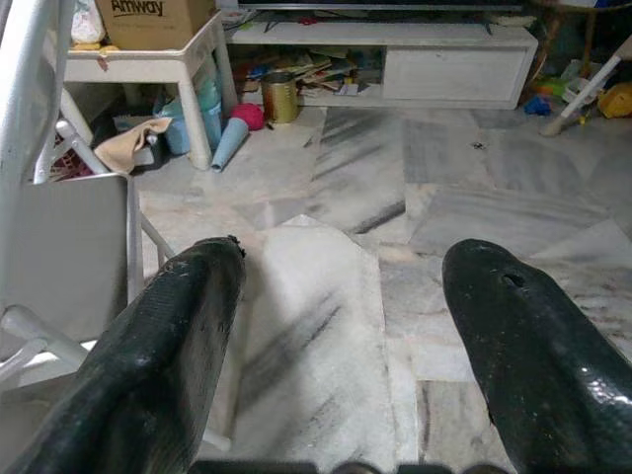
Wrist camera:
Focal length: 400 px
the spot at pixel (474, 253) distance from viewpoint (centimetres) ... 8.9
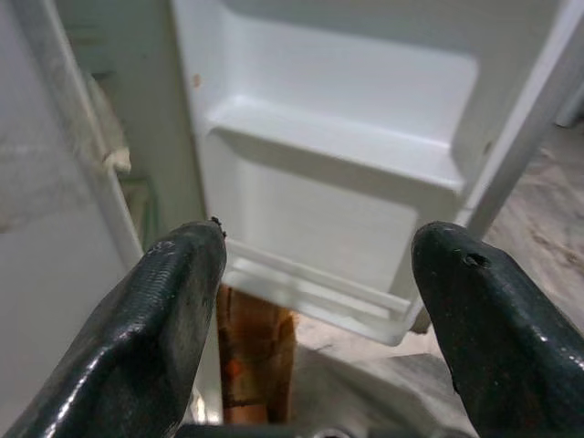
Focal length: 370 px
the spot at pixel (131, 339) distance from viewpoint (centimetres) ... 5.8
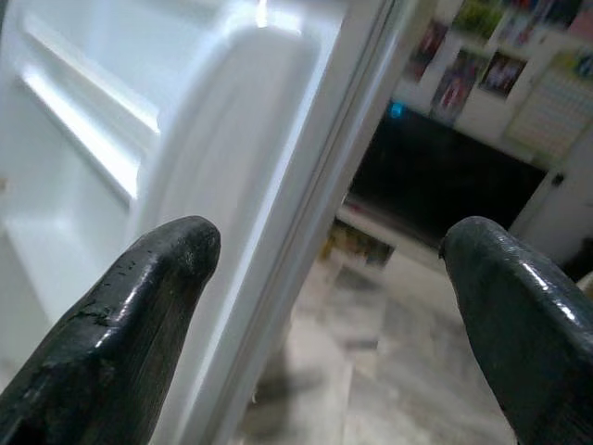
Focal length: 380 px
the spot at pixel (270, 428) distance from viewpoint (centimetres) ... 100.5
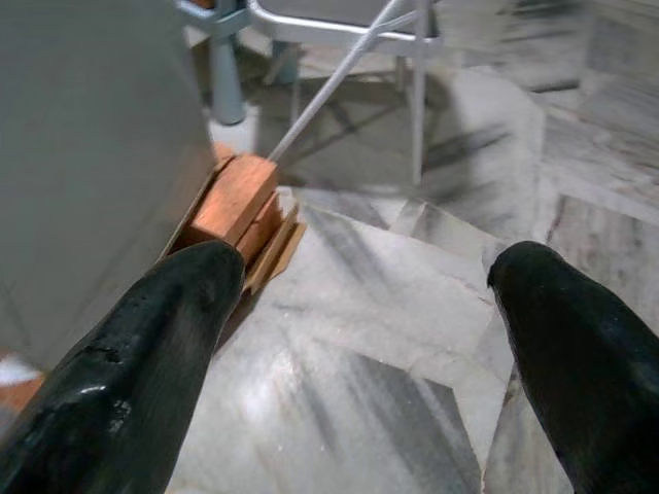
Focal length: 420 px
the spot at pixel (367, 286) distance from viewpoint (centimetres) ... 90.1
